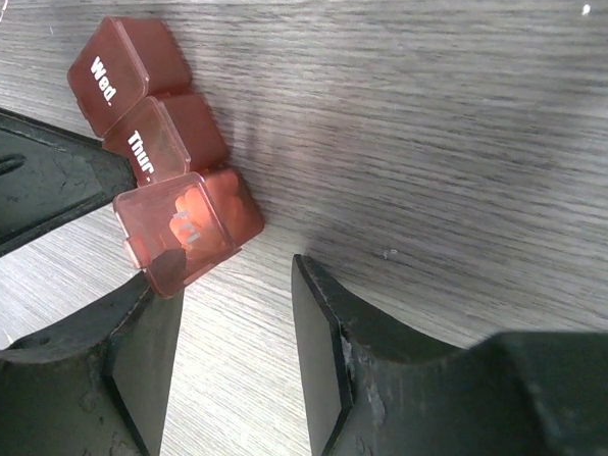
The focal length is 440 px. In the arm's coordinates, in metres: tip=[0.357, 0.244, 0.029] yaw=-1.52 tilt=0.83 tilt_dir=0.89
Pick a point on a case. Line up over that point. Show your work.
Case: at (155, 145)
Where the gripper would land: (234, 262)
Gap right in the picture ≈ -0.027 m
Gap up in the picture ≈ 0.037 m
Picture right, in the arm's axes = (cos(yaw), sin(yaw)) = (cos(-1.52), sin(-1.52)) = (0.051, -0.999)
Picture up, in the arm's axes = (-sin(yaw), cos(yaw)) = (0.999, 0.051)
Move = gap right × picture right + gap up × picture up = -0.027 × (0.051, -0.999) + 0.037 × (0.999, 0.051) = (0.036, 0.029) m
New position = tip + move = (0.357, 0.244) + (0.036, 0.029) = (0.393, 0.273) m
Distance to move = √(0.036² + 0.029²) = 0.046 m
Already lined up (within 0.02 m)? 0.046 ≥ 0.02, so no
